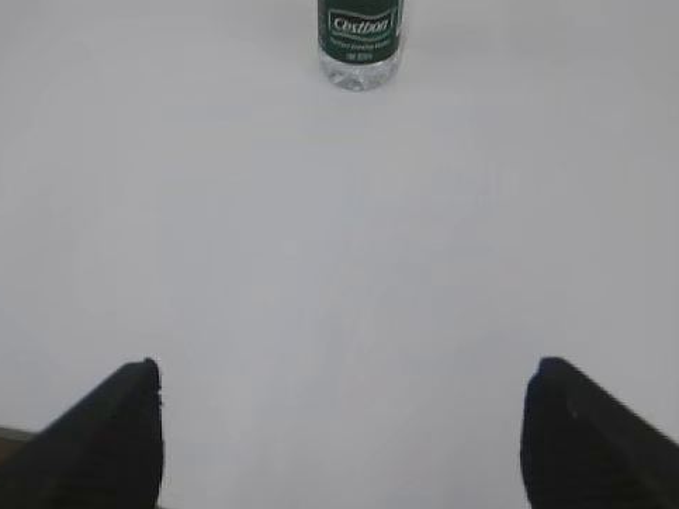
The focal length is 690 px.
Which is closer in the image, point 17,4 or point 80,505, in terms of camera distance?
point 80,505

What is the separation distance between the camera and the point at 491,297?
377 millimetres

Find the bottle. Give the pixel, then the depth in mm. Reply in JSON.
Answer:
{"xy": [363, 10], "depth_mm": 405}

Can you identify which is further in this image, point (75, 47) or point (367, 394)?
point (75, 47)

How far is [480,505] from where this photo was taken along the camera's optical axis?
0.311 metres

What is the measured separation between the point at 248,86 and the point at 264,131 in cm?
4.5

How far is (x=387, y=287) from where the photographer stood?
38.1 cm

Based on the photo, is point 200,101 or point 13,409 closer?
point 13,409

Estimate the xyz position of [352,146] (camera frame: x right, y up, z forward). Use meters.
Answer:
(0.008, 0.069, 0.440)

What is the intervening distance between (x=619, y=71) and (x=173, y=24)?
1.052 ft

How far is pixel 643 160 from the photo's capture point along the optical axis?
431mm

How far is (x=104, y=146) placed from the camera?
443 millimetres

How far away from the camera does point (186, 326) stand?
0.369 m

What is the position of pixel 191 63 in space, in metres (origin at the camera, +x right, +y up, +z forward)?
(-0.104, 0.134, 0.486)

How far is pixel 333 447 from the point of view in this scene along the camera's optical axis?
1.088ft

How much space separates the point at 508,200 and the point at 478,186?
20 millimetres

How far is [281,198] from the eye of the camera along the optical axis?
417 mm
